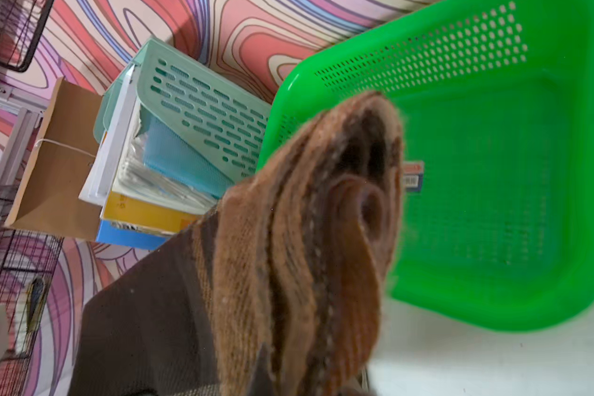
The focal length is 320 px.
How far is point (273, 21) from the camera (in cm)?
46.8
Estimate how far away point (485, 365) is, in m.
0.288
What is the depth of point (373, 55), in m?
0.390
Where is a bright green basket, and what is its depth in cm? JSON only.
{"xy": [496, 70], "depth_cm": 34.0}
